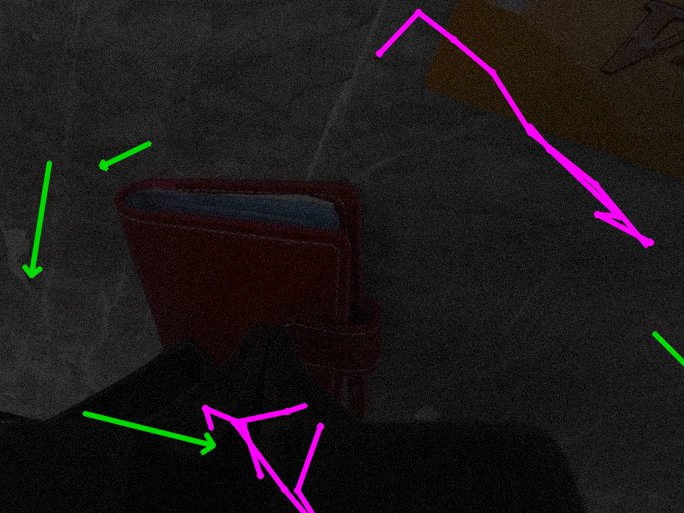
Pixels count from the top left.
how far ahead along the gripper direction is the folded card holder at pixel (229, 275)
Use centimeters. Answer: 1.6
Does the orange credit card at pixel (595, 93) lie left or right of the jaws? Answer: right
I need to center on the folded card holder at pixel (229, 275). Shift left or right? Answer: left
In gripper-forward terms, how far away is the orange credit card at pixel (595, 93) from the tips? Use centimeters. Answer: 2.2
